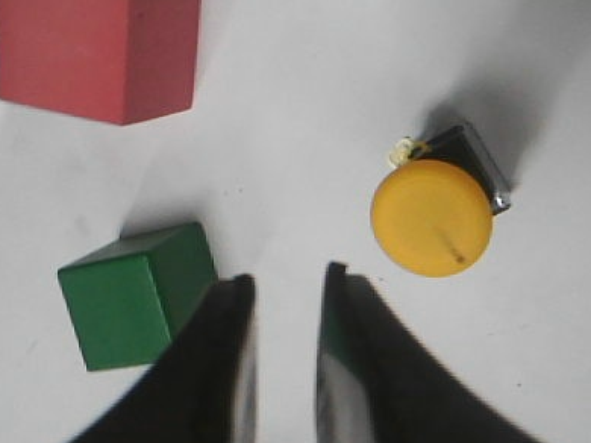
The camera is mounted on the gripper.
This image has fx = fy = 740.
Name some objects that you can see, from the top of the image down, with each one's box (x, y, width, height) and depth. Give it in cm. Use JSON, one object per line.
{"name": "orange round object", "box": [371, 159, 121, 119], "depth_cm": 22.9}
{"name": "green cube", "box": [58, 223, 159, 147], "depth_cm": 30.9}

